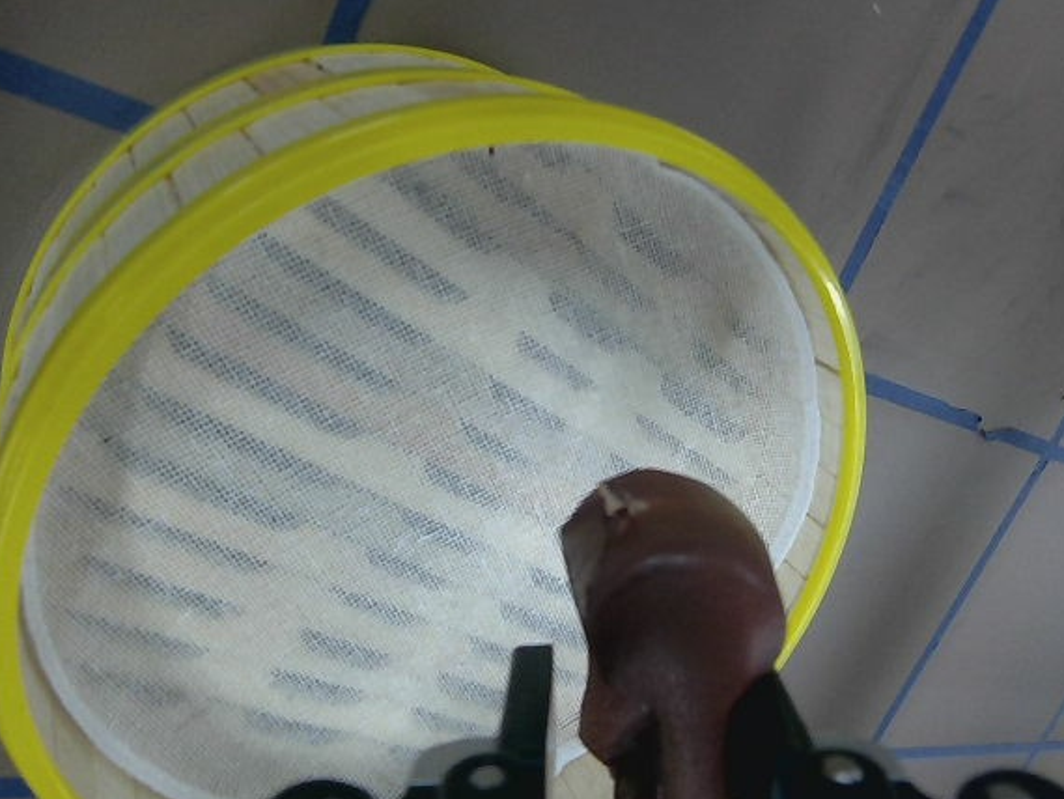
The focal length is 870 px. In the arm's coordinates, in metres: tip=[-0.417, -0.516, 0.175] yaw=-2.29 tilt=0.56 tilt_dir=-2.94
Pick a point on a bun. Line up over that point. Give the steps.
Bun: pixel (671, 620)
Spot straight below the gripper: (639, 700)
Gap right in the image ≈ 0.001 m
Gap up in the image ≈ 0.023 m
Image right, in the arm's axes = (cos(yaw), sin(yaw)) = (cos(-2.29), sin(-2.29)) = (-0.659, -0.752)
Image up, in the arm's axes = (-sin(yaw), cos(yaw)) = (0.752, -0.659)
Move = gap right · image right + gap up · image up = 0.001 · (-0.659, -0.752) + 0.023 · (0.752, -0.659) = (0.017, -0.016) m
Goal = tip + move = (-0.417, -0.516) + (0.017, -0.016) = (-0.400, -0.532) m
Distance to move = √(0.017² + (-0.016)²) = 0.023 m
Lined up to begin with (within 0.02 m)? 0.023 ≥ 0.02, so no
